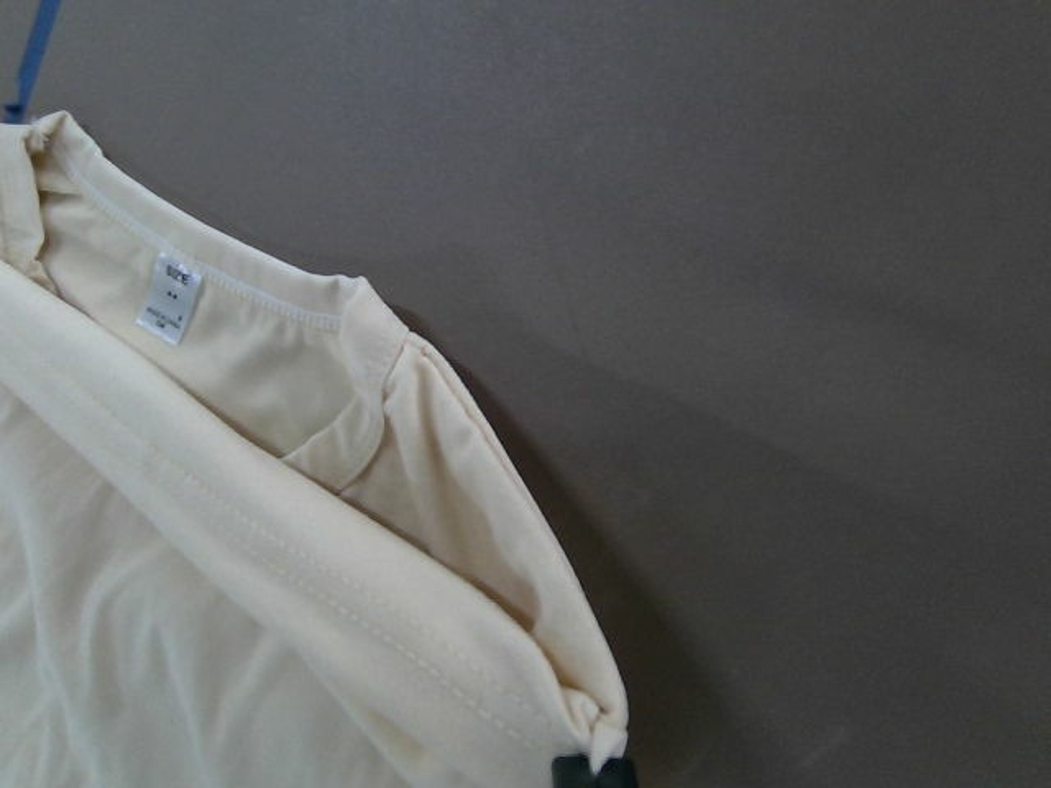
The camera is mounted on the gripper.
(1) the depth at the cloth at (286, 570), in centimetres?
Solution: 20.2
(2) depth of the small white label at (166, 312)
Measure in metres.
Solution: 0.254
